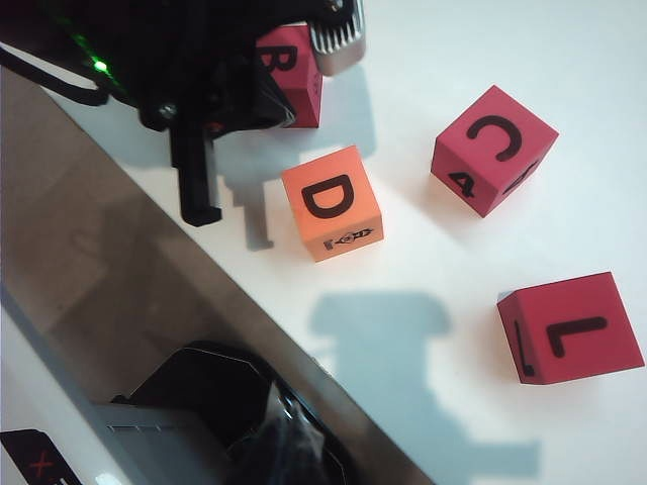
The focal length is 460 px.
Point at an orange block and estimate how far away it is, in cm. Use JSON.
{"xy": [336, 209], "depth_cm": 27.8}
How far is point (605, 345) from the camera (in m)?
0.237
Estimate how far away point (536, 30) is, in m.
0.350
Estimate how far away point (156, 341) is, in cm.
113.3
